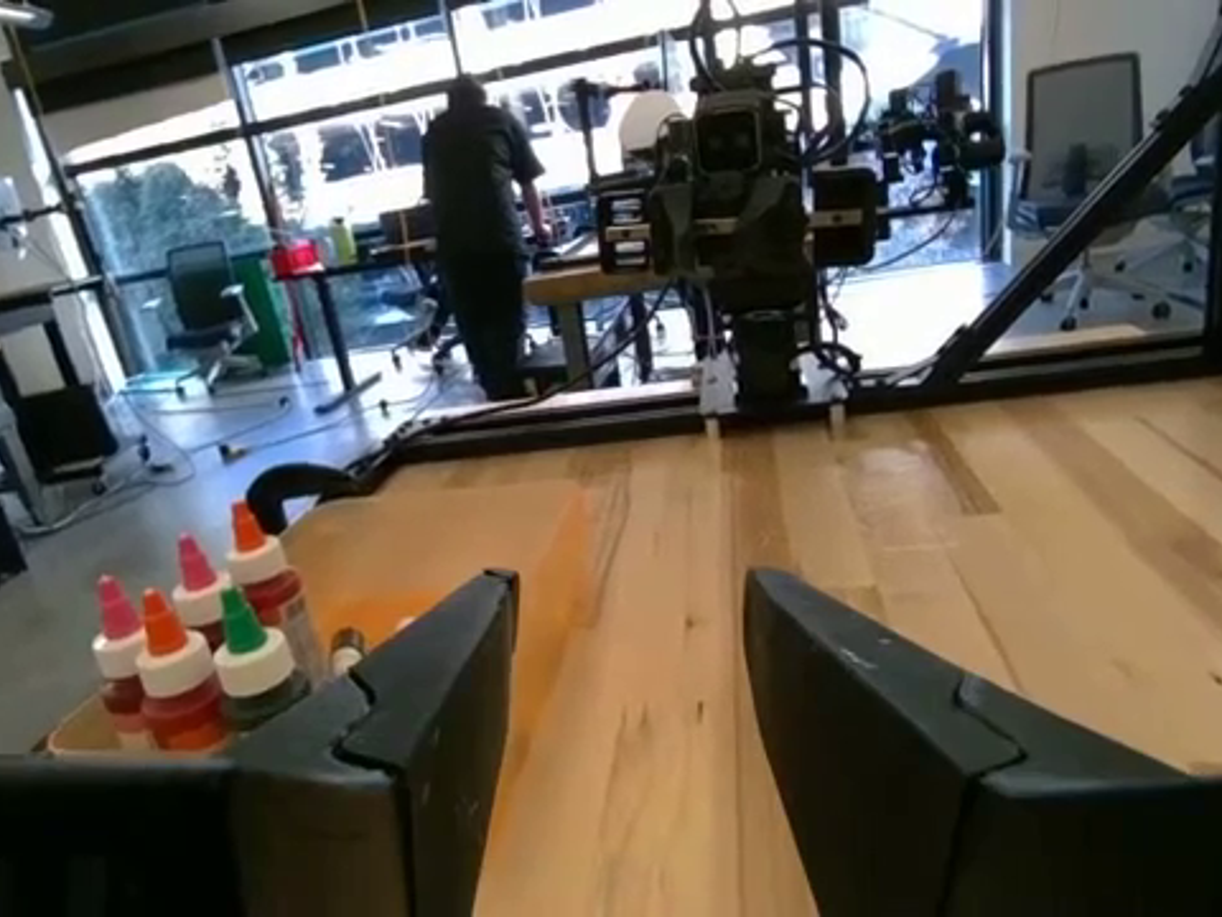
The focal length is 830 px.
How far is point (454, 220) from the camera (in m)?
3.13
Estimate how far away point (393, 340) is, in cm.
482.5
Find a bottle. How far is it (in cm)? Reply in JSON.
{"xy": [176, 661], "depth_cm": 31.0}
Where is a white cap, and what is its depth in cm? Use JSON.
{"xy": [255, 671], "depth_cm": 30.6}
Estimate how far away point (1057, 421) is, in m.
0.63
